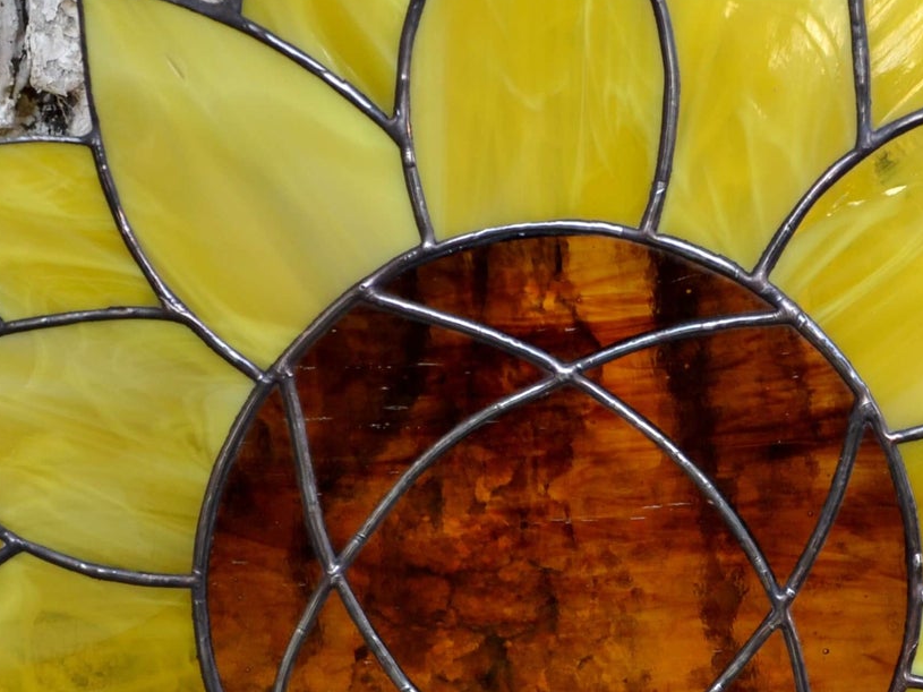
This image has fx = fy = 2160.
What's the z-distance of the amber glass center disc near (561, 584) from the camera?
I'd say 43.5cm.

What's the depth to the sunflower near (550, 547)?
That's 43.4cm.

